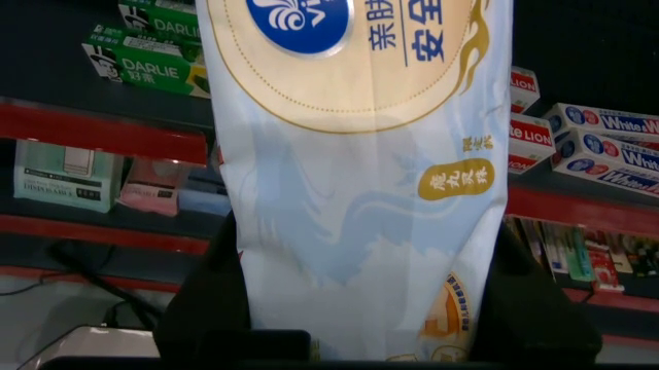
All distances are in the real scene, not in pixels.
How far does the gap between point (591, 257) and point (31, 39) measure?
116.0 centimetres

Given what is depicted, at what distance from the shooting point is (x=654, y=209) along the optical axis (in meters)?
0.41

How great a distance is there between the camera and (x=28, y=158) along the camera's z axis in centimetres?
66.2

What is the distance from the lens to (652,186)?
0.40 m

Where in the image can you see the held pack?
[359,185]

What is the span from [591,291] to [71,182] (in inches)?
47.54

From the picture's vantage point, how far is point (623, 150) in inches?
14.93

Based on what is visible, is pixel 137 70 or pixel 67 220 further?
pixel 67 220

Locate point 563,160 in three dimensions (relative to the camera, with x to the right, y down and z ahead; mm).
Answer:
(277, -32, 387)

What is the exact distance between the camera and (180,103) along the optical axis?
349mm

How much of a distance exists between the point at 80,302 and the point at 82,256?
0.15 meters

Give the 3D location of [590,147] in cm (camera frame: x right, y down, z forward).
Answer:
(29.4, -4.5, 36.9)

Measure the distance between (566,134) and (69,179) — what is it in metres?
0.83

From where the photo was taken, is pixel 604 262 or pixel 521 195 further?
pixel 604 262

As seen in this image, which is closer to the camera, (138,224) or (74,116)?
(74,116)

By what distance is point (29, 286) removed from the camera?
41.84 inches

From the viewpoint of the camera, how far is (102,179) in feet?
2.24

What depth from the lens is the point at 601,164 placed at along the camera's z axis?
0.38 metres
